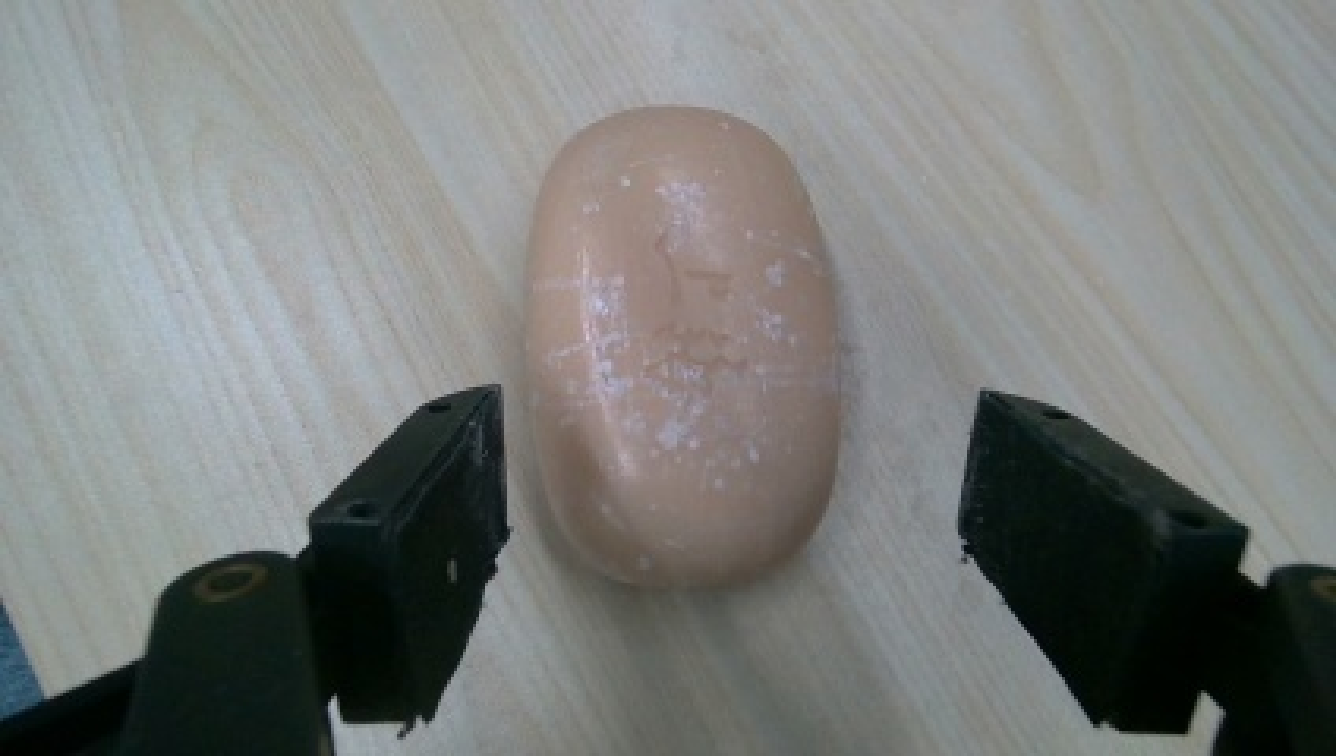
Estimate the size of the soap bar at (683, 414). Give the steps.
Actual span ≈ 8.8 cm
Endpoints: (683, 108), (683, 584)
Apparent span = 584 - 108 = 476 px
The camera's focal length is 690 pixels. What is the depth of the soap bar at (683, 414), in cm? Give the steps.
Distance = focal length × actual span / apparent span = 690 × 8.8 / 476 = 12.8 cm
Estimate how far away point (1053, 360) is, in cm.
15.4
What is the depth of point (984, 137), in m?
0.161
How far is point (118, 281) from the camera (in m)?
0.137
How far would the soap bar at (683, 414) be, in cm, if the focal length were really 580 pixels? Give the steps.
Distance = focal length × actual span / apparent span = 580 × 8.8 / 476 = 10.7 cm
